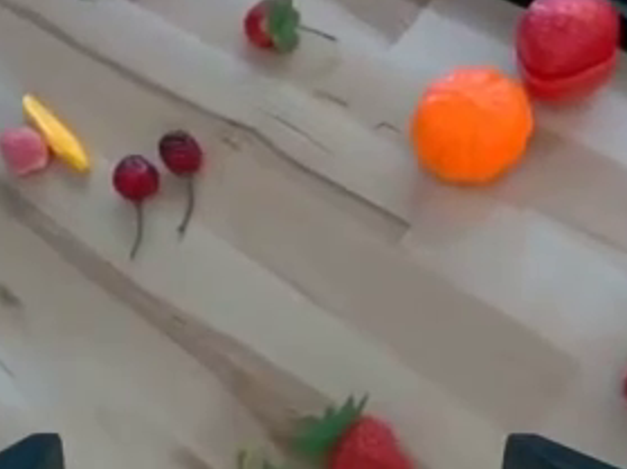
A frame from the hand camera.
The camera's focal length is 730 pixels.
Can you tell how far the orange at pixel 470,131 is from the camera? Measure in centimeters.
31.4 centimeters

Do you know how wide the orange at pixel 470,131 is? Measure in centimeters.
5.0 centimeters

